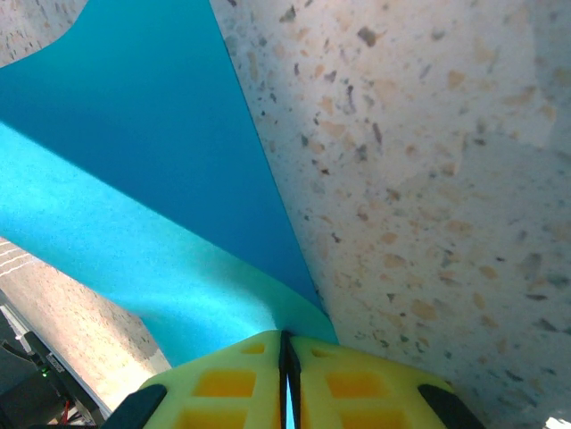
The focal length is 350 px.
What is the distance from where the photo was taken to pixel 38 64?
0.286 feet

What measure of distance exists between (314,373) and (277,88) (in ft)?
0.173

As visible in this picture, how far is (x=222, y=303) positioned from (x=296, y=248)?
0.035 meters

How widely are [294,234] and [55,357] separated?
0.520 meters

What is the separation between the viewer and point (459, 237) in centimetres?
5.2

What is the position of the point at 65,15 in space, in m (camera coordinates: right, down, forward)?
(-0.060, -0.055, 0.094)

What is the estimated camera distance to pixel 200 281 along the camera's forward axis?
0.094m

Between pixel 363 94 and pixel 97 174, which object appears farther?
pixel 97 174

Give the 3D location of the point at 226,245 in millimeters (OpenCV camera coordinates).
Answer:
(-14, 6, 80)

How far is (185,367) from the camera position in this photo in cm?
6.9

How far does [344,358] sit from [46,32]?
12.4 cm

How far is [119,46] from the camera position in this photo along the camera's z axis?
3.04 inches

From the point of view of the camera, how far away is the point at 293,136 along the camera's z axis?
0.063 m

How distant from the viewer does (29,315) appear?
440 mm

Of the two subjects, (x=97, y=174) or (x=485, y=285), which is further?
(x=97, y=174)

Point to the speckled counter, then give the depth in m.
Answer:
(401,179), 0.054 m

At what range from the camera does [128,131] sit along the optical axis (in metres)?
0.081

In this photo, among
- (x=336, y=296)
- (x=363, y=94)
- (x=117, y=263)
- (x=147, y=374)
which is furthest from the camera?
(x=147, y=374)
